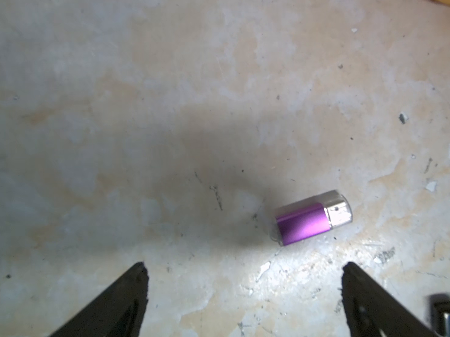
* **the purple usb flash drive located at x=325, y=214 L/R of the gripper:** right
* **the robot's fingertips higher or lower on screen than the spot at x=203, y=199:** lower
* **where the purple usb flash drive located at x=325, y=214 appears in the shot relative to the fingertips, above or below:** above
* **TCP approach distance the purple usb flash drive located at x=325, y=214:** 3.6 cm
